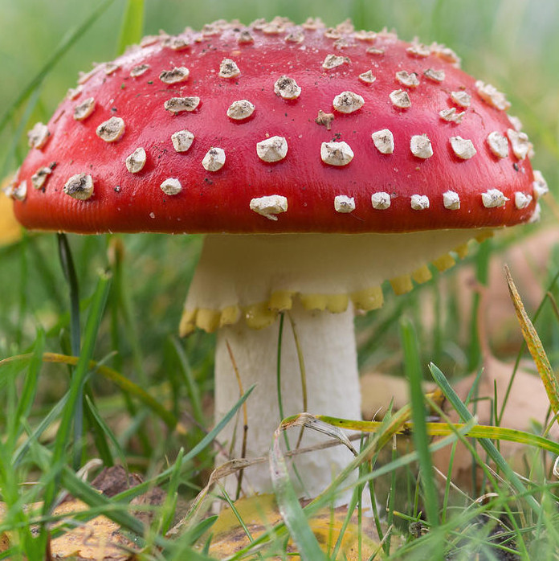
Please give distance of the brown dried leaf at (x=89, y=537) from the fly agaric mushroom at (x=283, y=191).
A. 8 centimetres
B. 5 centimetres
C. 12 centimetres
A
Pick the farther one: the white mushroom stem at (x=263, y=399) or the brown dried leaf at (x=89, y=537).
A. the brown dried leaf
B. the white mushroom stem
B
Say which is more distant from the camera: point (x=252, y=317) or the fly agaric mushroom at (x=283, y=191).
A. point (x=252, y=317)
B. the fly agaric mushroom at (x=283, y=191)
A
Compare the depth of the green grass blade at (x=79, y=379) and point (x=299, y=244); which is closer to the camera?
A. point (x=299, y=244)
B. the green grass blade at (x=79, y=379)
B
does point (x=454, y=142) exceed 10 centimetres in distance from the camera
A. Yes
B. No
A
Roughly how far is the white mushroom stem at (x=263, y=399) from point (x=336, y=58) in the actual scene?
A. 12 centimetres
B. 9 centimetres
C. 17 centimetres
B
